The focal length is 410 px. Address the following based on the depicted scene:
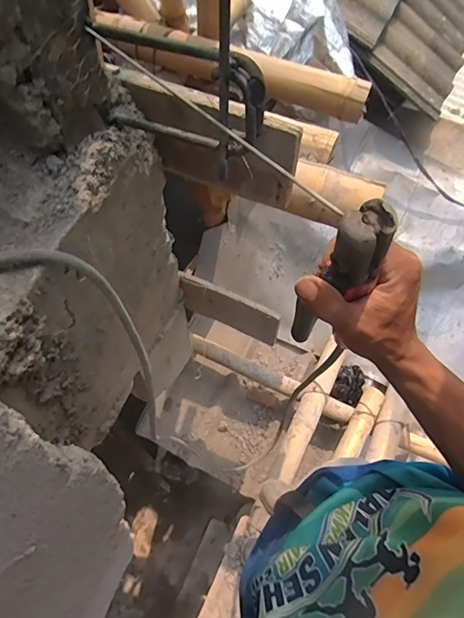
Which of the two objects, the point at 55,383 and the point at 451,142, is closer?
the point at 55,383

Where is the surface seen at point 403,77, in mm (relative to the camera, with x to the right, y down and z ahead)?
(579, -785, 1403)

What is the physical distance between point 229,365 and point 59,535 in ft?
4.53

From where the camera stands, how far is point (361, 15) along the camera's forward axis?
1352mm

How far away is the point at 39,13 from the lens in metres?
0.30

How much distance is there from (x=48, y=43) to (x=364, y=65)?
131.3cm

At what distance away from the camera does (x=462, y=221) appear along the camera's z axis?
1509 millimetres

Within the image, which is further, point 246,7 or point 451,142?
point 451,142

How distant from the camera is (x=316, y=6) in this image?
1266mm

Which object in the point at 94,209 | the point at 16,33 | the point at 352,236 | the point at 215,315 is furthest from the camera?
the point at 215,315

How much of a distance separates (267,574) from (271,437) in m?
1.40

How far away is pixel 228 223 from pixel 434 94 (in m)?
0.86

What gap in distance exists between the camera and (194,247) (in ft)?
6.06

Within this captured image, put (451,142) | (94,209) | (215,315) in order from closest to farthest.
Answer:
1. (94,209)
2. (215,315)
3. (451,142)

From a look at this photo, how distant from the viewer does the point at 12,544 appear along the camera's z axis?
24.6 cm

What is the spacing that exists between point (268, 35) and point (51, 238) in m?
1.27

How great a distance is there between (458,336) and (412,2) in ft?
4.15

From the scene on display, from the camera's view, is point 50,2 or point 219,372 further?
point 219,372

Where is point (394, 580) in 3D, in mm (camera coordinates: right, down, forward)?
(102, 171, 261)

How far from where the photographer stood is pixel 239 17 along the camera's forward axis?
1287 millimetres

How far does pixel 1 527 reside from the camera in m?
0.23

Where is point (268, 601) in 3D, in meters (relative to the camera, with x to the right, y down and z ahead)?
(0.028, 0.228, 0.322)

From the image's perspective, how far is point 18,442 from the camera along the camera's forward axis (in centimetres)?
21.2
